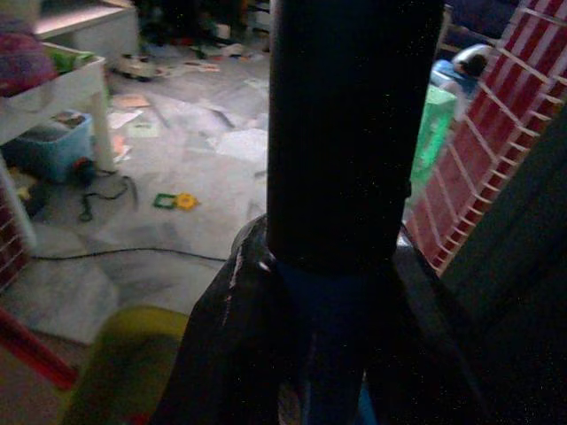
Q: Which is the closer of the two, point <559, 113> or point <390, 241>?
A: Point <390, 241>
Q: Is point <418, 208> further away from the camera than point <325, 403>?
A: Yes
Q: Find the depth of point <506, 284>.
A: Roughly 49.8 centimetres
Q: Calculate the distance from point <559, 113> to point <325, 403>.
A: Roughly 41.7 centimetres
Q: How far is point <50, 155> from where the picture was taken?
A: Roughly 107.1 centimetres
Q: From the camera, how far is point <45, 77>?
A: Roughly 87.8 centimetres
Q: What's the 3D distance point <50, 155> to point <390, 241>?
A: Roughly 124.6 centimetres
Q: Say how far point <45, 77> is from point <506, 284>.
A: Roughly 106.2 centimetres
